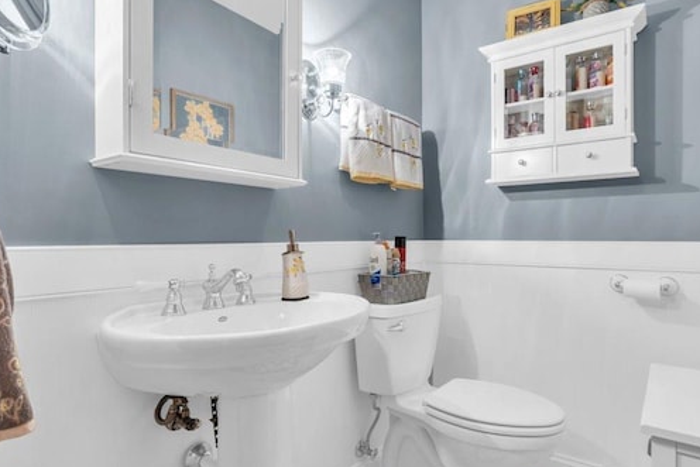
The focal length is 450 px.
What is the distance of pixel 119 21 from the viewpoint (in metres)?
1.09

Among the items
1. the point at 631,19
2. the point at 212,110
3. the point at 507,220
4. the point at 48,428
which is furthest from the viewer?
the point at 507,220

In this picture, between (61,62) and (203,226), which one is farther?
(203,226)

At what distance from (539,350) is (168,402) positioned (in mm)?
1486

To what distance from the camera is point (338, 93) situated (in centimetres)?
168

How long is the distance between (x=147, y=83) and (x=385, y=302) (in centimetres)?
107

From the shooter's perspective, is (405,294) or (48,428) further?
(405,294)

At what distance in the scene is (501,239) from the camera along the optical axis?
80.8 inches

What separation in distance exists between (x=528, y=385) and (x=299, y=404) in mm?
1033

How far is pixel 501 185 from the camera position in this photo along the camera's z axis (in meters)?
2.03

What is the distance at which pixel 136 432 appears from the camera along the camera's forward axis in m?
1.15

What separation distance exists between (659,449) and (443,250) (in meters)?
1.39

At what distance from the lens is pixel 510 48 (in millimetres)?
1918

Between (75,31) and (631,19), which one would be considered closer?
(75,31)

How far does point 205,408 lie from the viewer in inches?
51.1

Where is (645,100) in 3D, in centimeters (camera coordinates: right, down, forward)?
(116, -52, 172)

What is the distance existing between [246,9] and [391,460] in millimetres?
1692

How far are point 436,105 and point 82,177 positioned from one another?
1675 millimetres

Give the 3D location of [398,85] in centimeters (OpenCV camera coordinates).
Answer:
(24, -70, 217)

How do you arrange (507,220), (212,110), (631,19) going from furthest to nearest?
(507,220) > (631,19) > (212,110)

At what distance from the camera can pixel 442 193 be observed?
226 cm

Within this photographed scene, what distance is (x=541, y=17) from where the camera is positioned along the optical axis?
1910 mm

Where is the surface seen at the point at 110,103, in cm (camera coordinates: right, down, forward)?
(-55, -30, 110)
